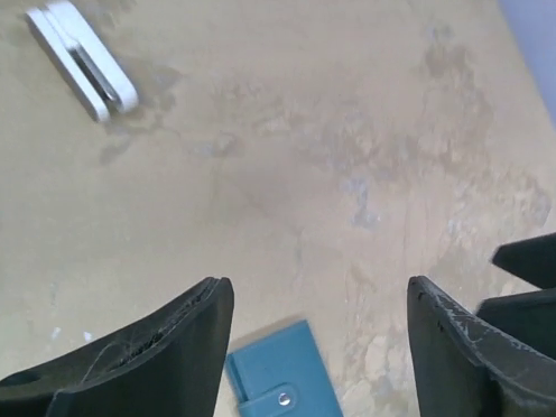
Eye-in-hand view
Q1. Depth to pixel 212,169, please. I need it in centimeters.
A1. About 45.7 centimeters.

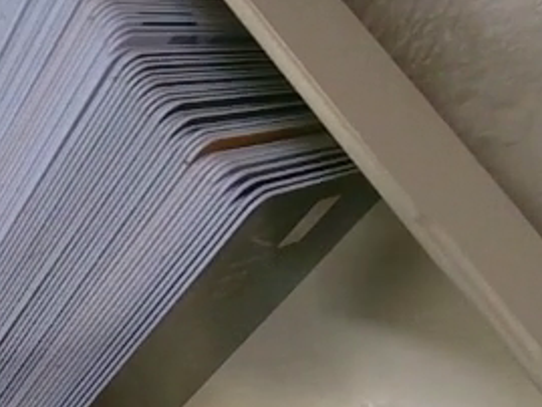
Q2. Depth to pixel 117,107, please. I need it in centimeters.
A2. About 11.9 centimeters.

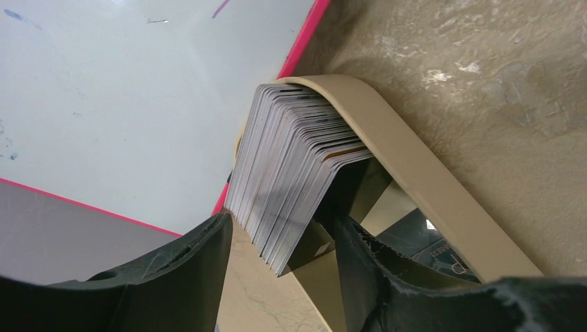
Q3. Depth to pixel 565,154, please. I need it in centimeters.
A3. About 10.8 centimeters.

